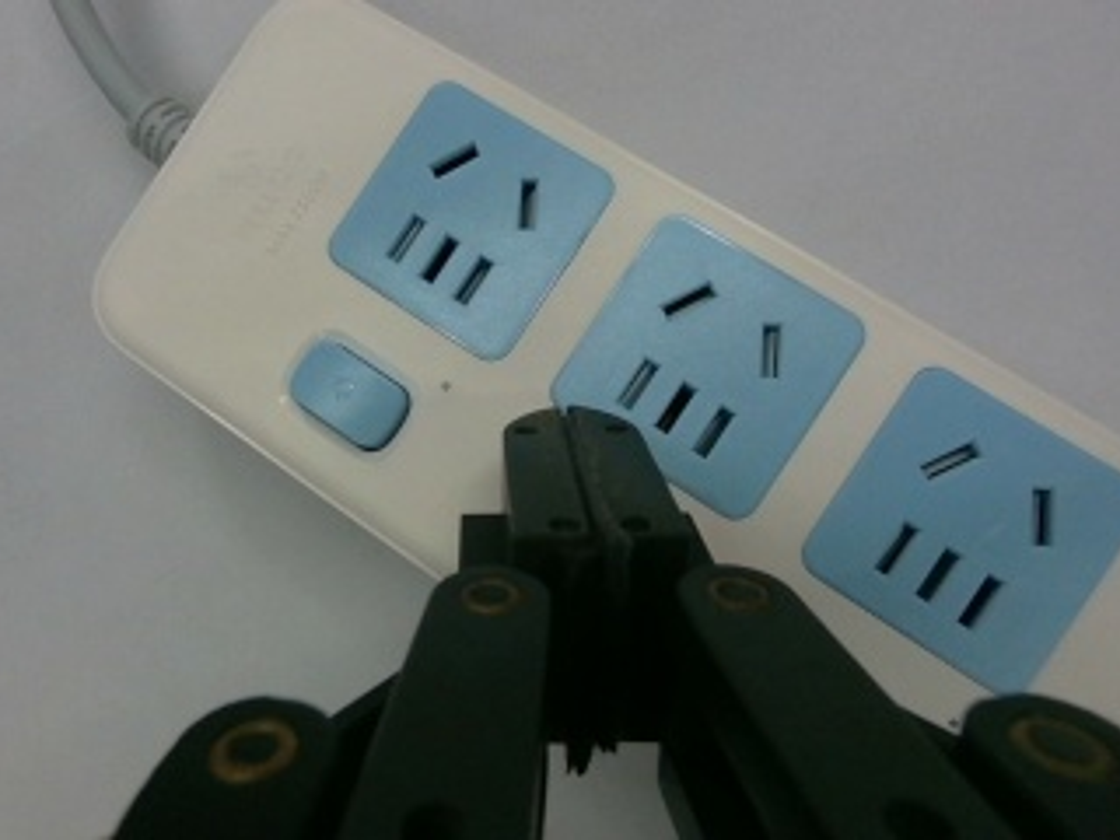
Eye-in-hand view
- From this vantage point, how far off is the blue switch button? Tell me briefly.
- Close to 11.6 centimeters.
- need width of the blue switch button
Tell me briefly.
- 1.1 centimeters or so.
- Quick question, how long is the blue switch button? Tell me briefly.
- Probably 1.8 centimeters.
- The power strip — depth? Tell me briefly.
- Roughly 12.4 centimeters.
